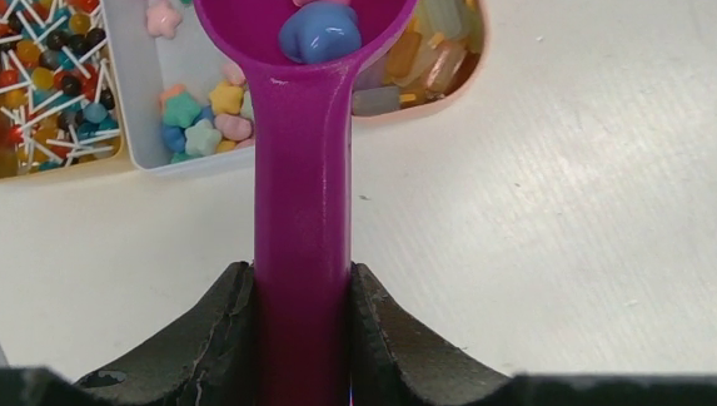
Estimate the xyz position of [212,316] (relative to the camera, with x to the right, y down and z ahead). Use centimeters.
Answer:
(-2.8, 2.1, 10.0)

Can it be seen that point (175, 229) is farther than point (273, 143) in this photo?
Yes

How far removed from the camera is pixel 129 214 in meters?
0.362

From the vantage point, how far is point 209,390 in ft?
0.224

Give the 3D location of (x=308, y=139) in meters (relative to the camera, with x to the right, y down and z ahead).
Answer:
(-0.012, -0.014, 0.123)

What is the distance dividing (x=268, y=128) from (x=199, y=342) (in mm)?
55

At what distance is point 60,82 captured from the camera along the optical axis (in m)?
0.349

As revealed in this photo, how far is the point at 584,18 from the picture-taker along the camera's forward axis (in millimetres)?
319

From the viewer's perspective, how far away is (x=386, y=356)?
0.275 ft

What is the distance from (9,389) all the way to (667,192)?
0.341 metres

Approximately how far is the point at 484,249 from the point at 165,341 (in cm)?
26.3

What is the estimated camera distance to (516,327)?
1.070ft

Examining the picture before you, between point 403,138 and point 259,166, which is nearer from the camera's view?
point 259,166

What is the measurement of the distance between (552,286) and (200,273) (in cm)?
21.9

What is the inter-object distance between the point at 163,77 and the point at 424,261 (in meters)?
0.207

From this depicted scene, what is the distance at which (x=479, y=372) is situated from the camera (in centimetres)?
7.8

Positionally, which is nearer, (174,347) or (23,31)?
(174,347)

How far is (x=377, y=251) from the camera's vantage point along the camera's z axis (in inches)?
13.28

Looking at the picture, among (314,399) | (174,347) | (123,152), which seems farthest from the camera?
(123,152)

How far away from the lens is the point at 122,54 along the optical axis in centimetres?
30.4

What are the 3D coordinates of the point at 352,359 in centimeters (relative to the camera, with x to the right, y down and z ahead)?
(-0.2, 3.4, 11.7)

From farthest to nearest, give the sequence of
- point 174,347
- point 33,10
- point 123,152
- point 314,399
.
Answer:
1. point 33,10
2. point 123,152
3. point 314,399
4. point 174,347

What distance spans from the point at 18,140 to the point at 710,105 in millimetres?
429
